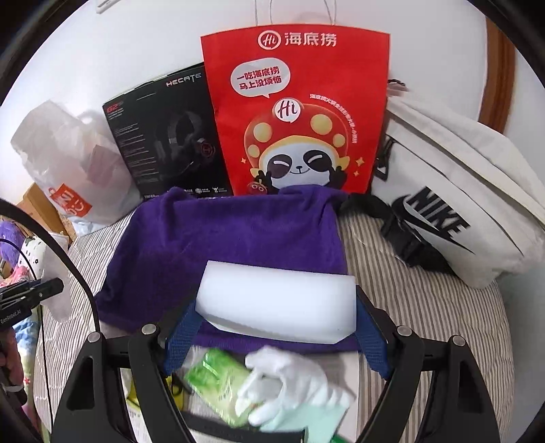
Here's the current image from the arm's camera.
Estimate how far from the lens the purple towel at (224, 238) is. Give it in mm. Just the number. 300
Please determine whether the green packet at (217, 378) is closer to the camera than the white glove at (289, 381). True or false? False.
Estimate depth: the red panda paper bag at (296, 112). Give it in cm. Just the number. 23.7
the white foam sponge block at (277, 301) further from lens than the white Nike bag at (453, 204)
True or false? False.
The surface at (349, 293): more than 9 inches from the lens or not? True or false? False.
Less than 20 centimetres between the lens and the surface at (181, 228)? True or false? False.
